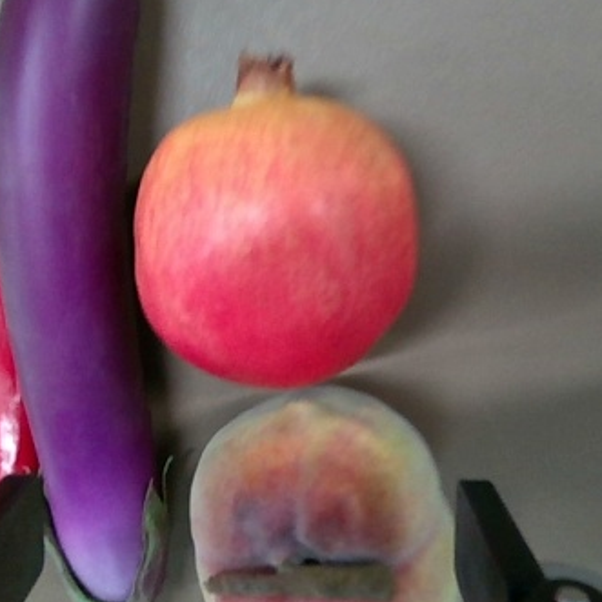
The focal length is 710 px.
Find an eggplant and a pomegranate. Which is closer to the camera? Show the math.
Eggplant: pixel (68, 22), depth ≈ 19.2 cm
Pomegranate: pixel (279, 210), depth ≈ 16.0 cm
Compare the depths: 16.0 < 19.2
Closer to the camera: pomegranate
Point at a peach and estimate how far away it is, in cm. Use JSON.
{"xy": [322, 522], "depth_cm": 17.2}
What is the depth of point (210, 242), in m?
0.163
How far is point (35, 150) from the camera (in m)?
0.192
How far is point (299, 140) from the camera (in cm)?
16.5
